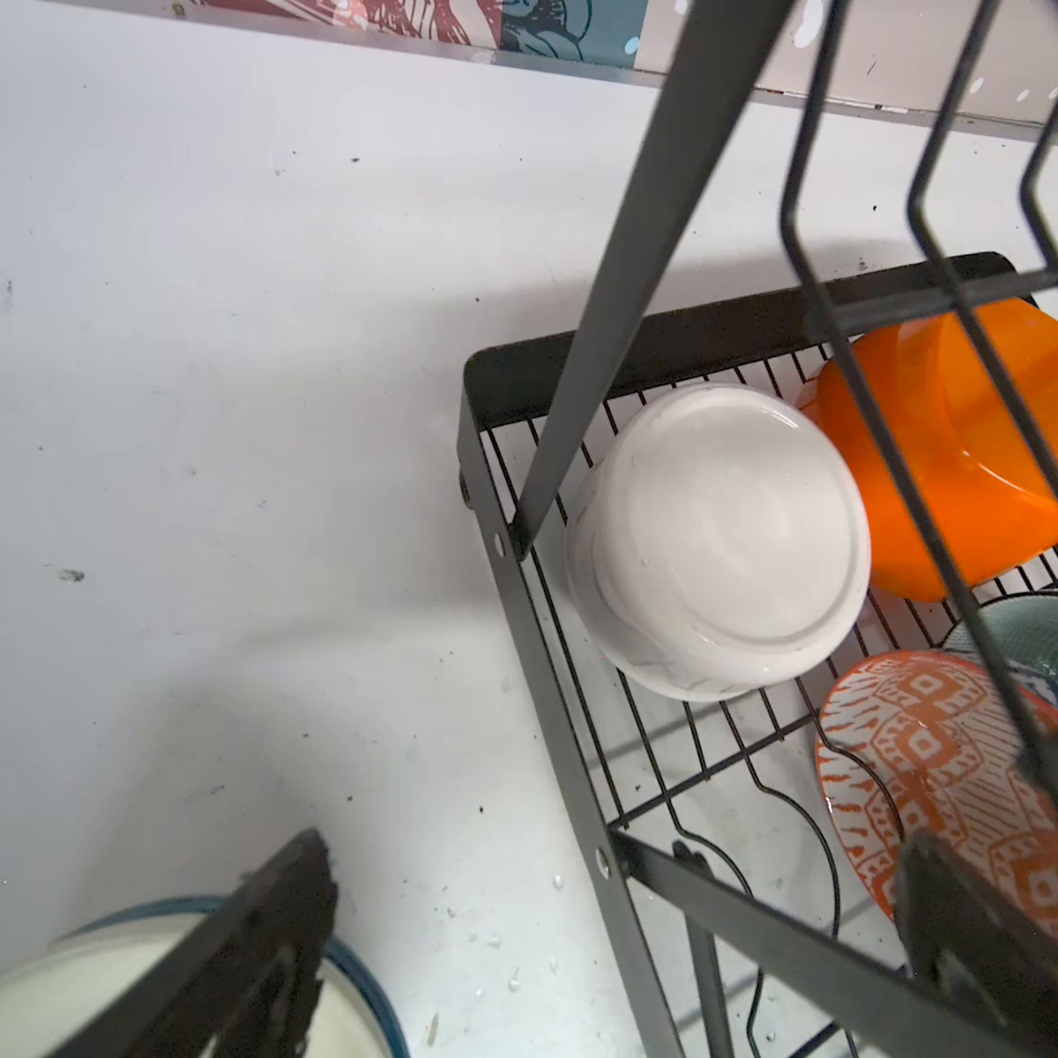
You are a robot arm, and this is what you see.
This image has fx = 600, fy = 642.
[INFO] Distance (the orange plastic bowl located at (985, 490), the white bowl located at (720, 531)) (mm): 98
[INFO] the white bowl located at (720, 531) span across (mm): 109
[INFO] the white bowl located at (720, 531) range from camera (mm): 197
